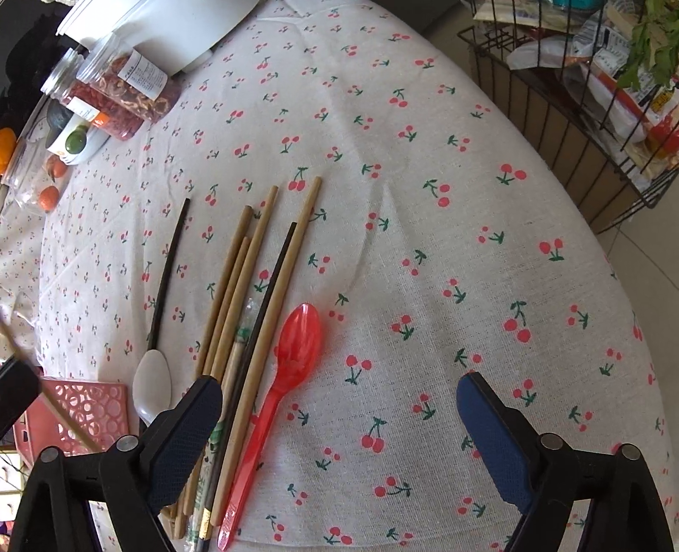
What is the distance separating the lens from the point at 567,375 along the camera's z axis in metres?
0.113

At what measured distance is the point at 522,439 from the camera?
6.9 cm

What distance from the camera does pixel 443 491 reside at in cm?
12.1

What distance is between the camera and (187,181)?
0.763 feet

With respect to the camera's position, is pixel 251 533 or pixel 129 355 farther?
pixel 129 355

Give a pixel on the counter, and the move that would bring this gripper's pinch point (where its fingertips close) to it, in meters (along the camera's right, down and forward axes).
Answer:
[425, 212], offset (0.043, -0.074, 0.028)

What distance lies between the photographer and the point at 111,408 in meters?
0.193

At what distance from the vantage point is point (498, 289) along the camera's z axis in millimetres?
135

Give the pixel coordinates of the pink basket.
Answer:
[81,416]

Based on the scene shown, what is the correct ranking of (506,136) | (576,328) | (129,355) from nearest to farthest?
(576,328) < (506,136) < (129,355)

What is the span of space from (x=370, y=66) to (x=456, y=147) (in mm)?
102

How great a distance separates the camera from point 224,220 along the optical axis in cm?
20.7

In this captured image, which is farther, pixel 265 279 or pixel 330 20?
pixel 330 20

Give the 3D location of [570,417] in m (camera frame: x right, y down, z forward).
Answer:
(0.106, 0.061, 0.107)

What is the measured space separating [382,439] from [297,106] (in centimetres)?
22.6

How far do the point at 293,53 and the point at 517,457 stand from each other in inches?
12.37

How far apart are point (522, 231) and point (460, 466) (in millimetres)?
116

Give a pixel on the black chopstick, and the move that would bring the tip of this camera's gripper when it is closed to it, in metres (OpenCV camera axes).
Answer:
(167, 271), offset (-0.134, -0.047, 0.086)

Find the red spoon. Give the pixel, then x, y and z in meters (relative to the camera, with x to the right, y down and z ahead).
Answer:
(284, 382), at (-0.030, 0.051, 0.159)

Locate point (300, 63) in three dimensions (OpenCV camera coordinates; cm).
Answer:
(-3.5, -19.0, 21.8)

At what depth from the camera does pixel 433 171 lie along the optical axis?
0.523ft
